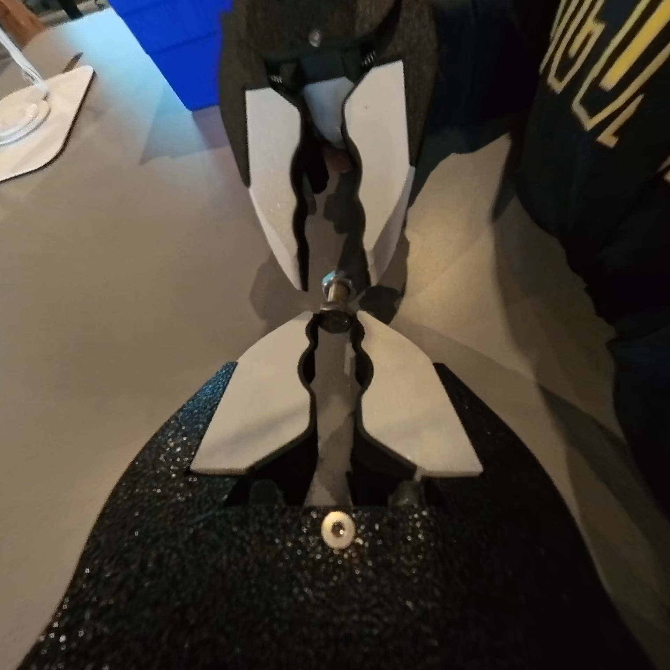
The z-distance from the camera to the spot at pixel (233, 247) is 21 cm.
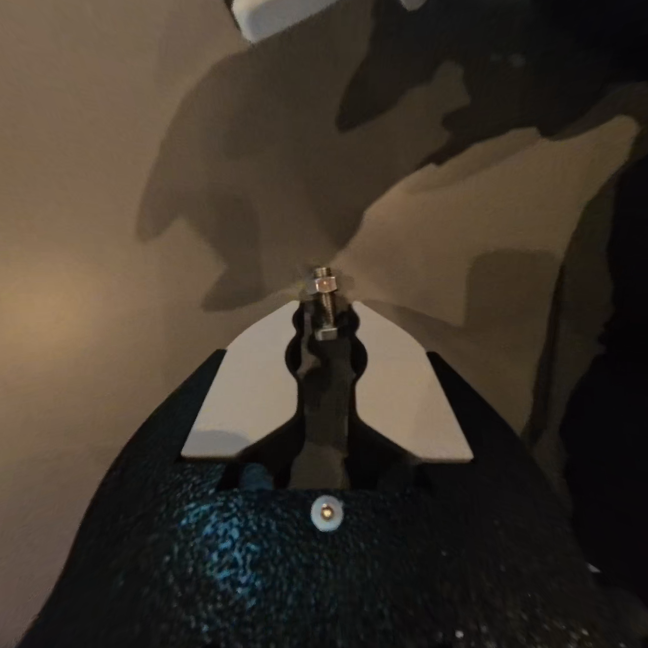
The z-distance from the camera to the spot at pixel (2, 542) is 14 cm.
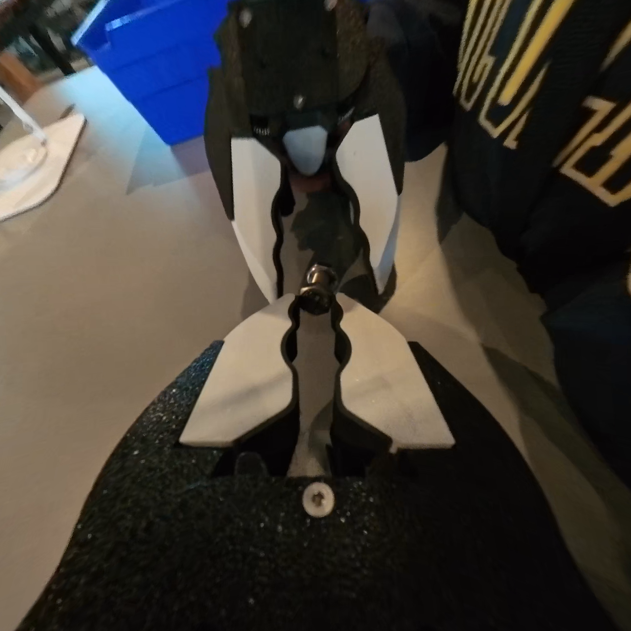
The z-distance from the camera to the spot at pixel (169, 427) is 7 cm.
